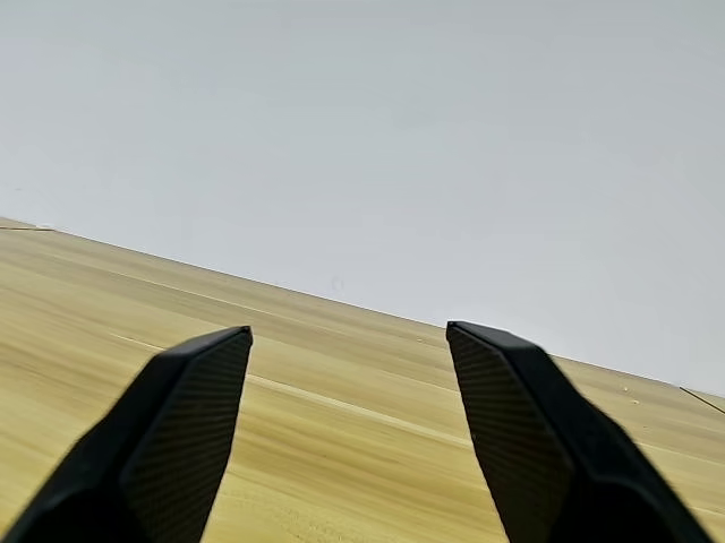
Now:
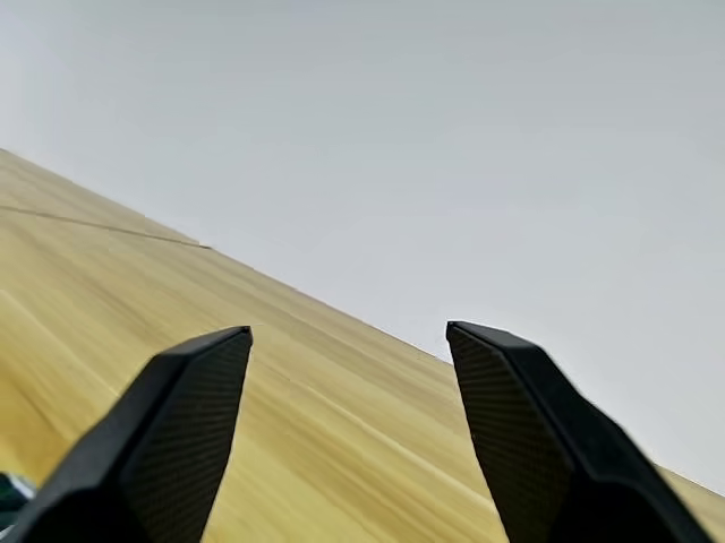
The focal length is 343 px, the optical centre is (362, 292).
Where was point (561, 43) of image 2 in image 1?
out of view
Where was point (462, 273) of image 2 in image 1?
[334, 205]
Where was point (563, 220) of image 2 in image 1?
[416, 134]
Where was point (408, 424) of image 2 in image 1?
[287, 361]
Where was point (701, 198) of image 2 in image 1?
[528, 93]
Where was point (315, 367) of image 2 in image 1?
[176, 327]
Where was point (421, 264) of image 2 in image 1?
[293, 203]
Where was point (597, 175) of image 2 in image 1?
[438, 83]
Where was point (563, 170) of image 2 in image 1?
[407, 81]
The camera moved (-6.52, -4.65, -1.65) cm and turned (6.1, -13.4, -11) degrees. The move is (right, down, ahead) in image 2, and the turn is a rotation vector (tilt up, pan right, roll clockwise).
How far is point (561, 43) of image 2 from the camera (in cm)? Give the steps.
Same point in image 1: out of view, so can't triangulate
Estimated depth: about 50.8 cm
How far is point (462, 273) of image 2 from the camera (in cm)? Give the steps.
Same point in image 1: (334, 205)
Lens distortion: small
Corrected for the turn = (334, 205) rotated by (-6.1, 13.4, 11) degrees = (428, 246)
Parallax in x = 428 - 462 = -34 px
Pixels from centre = 428 - 362 = 66 px
Depth = (focal length * move right - pixels from centre * move ahead) / parallax = (343 * (-6.52) - 66 * (-1.65)) / (-34) = (-2236.36 - (-108.9)) / (-34) = -2127.46 / (-34) = 62.6 cm
